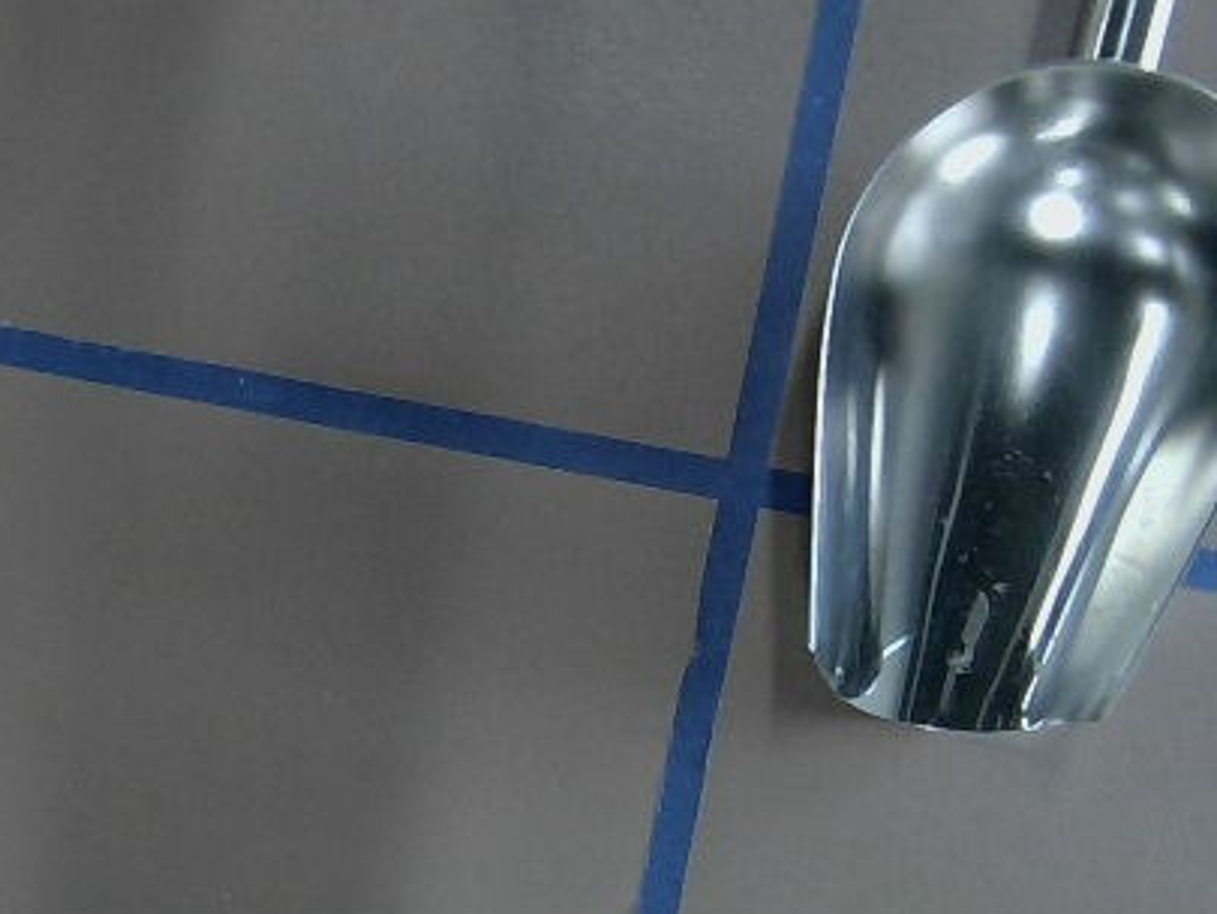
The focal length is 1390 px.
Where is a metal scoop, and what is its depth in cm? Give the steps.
Location: (1071, 272)
Edge pixels: (905, 719), (1171, 9)
Apparent size = √((1171 - 905)² + (719 - 9)²) = 758 px
True size ≈ 17.7 cm
Distance = focal length · true size / apparent size = 1390 · 17.7 / 758 = 32.5 cm
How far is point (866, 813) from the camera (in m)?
0.337
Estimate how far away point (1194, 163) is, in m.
0.297
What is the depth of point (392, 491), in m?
0.345
